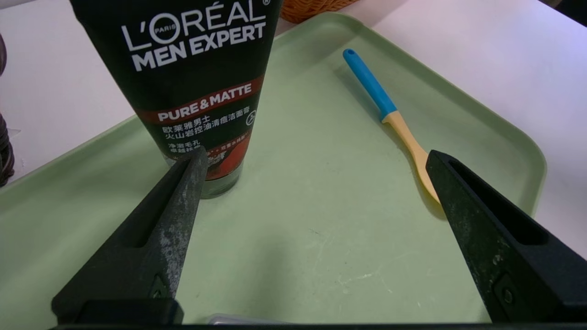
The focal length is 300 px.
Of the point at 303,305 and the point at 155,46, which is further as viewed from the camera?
the point at 303,305

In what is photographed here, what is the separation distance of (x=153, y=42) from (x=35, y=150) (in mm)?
153

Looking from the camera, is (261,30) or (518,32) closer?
(261,30)

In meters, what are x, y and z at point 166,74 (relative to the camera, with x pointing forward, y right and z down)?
(0.109, -0.047, -0.034)

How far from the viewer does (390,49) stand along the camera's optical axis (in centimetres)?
31.7

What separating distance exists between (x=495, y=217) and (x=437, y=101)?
0.814 ft

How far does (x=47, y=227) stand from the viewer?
16.5cm

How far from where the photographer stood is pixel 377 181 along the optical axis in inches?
9.05

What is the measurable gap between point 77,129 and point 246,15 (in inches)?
6.37

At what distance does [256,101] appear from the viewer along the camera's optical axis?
153 millimetres

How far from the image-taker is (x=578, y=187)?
0.278 metres

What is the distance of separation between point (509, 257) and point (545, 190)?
0.261m

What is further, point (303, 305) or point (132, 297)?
point (303, 305)

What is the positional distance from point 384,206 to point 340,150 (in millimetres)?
55

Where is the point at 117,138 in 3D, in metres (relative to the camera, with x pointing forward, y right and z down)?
(0.200, -0.120, -0.019)

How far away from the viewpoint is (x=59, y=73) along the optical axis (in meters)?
0.225

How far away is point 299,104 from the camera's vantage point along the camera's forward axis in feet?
0.838

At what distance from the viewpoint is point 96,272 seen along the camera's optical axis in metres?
0.066

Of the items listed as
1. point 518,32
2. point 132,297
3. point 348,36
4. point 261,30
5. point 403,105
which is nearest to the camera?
point 132,297

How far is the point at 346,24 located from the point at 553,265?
1.044ft

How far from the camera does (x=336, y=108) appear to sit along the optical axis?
26.3 centimetres

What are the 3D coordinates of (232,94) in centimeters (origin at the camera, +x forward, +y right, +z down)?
(13.6, -2.8, -3.4)

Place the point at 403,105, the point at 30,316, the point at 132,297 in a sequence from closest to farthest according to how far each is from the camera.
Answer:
1. the point at 132,297
2. the point at 30,316
3. the point at 403,105
